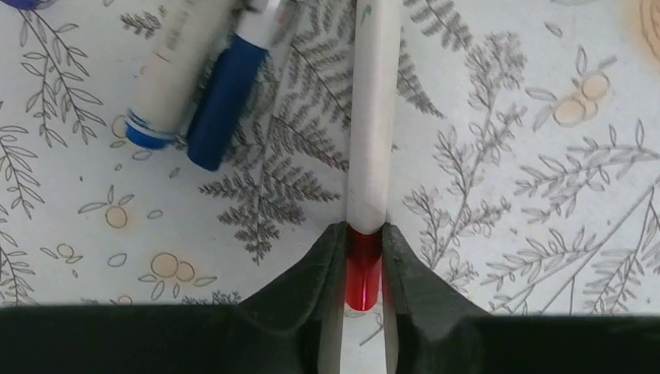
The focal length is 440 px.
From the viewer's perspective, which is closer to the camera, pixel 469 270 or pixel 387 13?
pixel 387 13

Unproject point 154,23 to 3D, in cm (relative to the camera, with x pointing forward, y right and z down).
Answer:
(13.7, -5.3, -5.0)

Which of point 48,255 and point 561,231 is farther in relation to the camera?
point 48,255

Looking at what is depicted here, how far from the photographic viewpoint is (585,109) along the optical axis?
5.04 inches

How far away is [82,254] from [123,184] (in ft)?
0.115

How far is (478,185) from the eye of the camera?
0.462 feet

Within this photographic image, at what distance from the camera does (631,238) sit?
0.140 metres

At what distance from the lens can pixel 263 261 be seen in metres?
0.162

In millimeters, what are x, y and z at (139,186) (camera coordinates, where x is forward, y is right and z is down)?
(158, -66, 0)

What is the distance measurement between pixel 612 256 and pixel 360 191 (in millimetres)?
91

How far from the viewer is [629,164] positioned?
5.19 inches

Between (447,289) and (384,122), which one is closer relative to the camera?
(447,289)

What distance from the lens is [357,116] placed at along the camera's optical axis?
0.437 ft

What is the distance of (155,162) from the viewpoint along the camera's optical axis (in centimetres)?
15.3

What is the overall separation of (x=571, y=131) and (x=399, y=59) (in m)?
0.059

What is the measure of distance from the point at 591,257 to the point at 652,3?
83 mm

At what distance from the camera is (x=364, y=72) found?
0.419 ft
